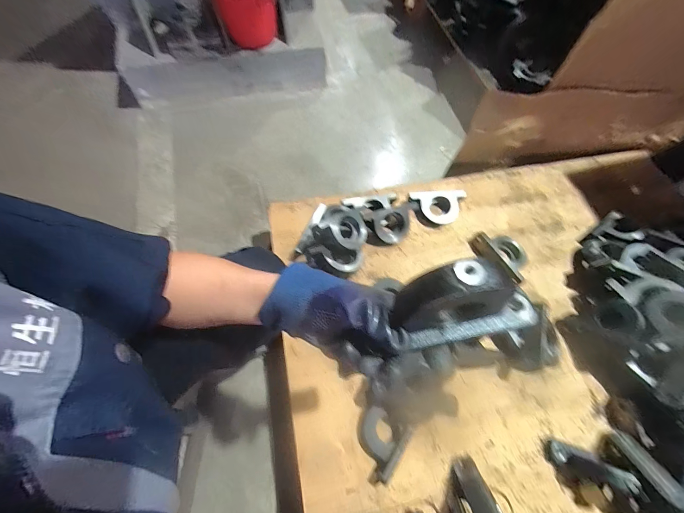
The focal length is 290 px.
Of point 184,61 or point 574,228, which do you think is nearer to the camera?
point 574,228

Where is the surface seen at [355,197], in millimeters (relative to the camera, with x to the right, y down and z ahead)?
(36, -155, 776)

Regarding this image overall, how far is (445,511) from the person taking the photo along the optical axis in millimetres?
522

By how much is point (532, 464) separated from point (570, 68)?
0.864 metres

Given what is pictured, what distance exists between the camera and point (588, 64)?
688 mm

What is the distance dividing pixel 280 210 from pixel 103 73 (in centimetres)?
106.9

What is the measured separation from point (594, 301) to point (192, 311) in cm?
81.9

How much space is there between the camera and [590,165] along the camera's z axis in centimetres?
89.8

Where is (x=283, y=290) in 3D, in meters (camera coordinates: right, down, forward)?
(-0.059, 0.034, 0.292)

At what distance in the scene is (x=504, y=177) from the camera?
2.805 feet

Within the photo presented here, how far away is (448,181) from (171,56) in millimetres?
1037

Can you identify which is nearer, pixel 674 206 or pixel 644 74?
pixel 644 74

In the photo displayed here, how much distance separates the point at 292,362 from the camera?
631 millimetres

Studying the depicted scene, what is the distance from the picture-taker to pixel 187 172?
40.92 inches

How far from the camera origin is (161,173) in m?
1.021

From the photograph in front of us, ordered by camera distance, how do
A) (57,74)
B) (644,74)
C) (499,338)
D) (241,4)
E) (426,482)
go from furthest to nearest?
(57,74), (241,4), (644,74), (499,338), (426,482)

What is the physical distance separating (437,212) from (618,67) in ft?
1.787

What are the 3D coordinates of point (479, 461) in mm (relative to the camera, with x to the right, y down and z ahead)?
(261, 390, 557)

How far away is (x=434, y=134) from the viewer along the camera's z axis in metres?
1.080

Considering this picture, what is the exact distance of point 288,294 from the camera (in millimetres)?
287

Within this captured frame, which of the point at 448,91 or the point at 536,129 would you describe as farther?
the point at 448,91

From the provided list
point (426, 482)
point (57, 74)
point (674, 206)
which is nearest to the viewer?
point (426, 482)

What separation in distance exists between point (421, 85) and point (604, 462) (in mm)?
1283
